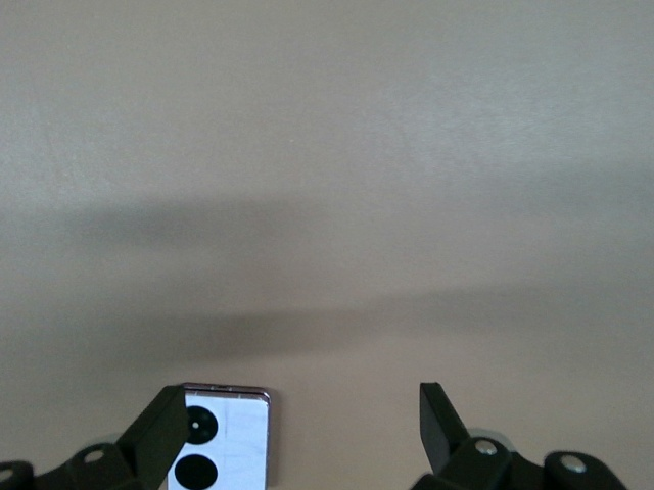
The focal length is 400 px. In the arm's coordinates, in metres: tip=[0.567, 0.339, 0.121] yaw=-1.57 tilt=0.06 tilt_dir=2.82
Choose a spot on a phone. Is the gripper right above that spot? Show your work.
Phone: pixel (227, 438)
Where the gripper would land: (315, 302)
Offset right in the image: about -0.064 m
Offset up in the image: about -0.096 m
Image right, in the arm's axes = (cos(yaw), sin(yaw)) = (cos(-1.57), sin(-1.57)) = (0.001, -1.000)
Image up, in the arm's axes = (-sin(yaw), cos(yaw)) = (1.000, 0.001)
Move = offset right * image right + offset up * image up = -0.064 * (0.001, -1.000) + (-0.096) * (1.000, 0.001) = (-0.096, 0.064) m
New position = tip + move = (0.567, 0.339) + (-0.096, 0.064) = (0.471, 0.403) m
Length of the move = sqrt((-0.096)^2 + 0.064^2) = 0.115 m
Lined up (within 0.02 m)? 0.115 >= 0.02, so no
